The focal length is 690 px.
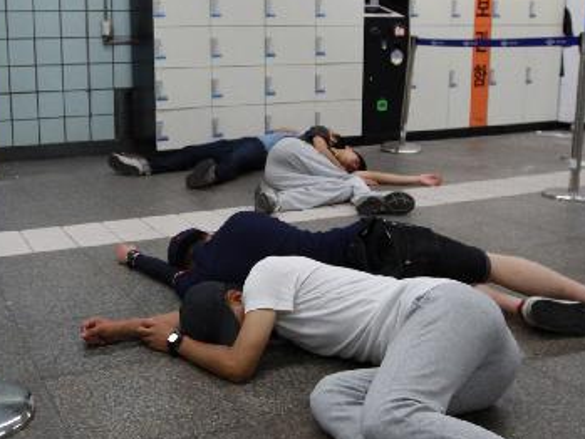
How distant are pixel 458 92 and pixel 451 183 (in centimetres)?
232

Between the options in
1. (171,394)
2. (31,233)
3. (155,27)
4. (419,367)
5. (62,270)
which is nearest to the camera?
(419,367)

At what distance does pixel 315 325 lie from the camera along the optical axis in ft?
6.29

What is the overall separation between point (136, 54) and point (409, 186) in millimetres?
2507

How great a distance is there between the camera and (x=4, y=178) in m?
4.65

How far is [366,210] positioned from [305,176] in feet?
1.38

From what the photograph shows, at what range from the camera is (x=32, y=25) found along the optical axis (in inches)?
200

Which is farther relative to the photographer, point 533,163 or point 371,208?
point 533,163

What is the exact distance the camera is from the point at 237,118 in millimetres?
5669

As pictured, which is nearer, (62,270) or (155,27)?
(62,270)

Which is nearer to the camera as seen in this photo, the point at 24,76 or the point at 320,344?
the point at 320,344

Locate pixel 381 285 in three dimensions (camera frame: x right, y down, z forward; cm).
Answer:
(21, 17, 188)

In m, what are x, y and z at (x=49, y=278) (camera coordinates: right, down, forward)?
(-0.98, 0.24, 2.65)

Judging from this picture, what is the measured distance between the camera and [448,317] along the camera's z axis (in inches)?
61.6

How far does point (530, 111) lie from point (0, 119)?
5093 mm

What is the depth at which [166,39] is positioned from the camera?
518 centimetres

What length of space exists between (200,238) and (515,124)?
547 centimetres

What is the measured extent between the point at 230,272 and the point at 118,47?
154 inches

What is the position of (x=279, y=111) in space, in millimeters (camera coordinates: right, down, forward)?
(-143, -920, 5868)

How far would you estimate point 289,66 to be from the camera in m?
5.86

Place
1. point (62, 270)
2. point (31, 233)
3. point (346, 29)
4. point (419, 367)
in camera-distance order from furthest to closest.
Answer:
point (346, 29) > point (31, 233) > point (62, 270) > point (419, 367)

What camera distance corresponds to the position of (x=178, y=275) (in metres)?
2.37

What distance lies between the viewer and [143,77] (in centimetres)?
544
